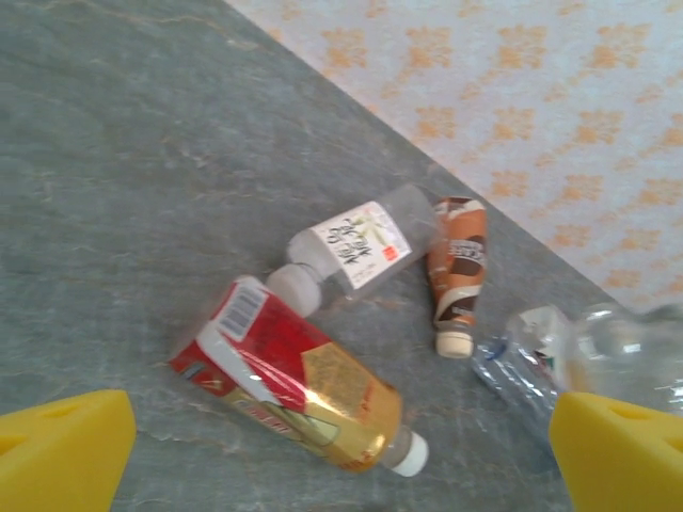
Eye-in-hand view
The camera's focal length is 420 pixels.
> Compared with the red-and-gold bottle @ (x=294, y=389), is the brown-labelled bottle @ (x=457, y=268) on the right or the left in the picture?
Right.
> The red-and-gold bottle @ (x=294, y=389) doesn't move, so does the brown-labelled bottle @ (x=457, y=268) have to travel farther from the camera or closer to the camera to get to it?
Closer.
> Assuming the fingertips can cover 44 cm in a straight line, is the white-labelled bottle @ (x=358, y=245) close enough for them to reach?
Yes.
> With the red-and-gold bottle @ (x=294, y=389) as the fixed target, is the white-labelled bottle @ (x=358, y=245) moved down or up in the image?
Down.
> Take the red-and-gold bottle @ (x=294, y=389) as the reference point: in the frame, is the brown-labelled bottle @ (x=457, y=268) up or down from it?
Up.
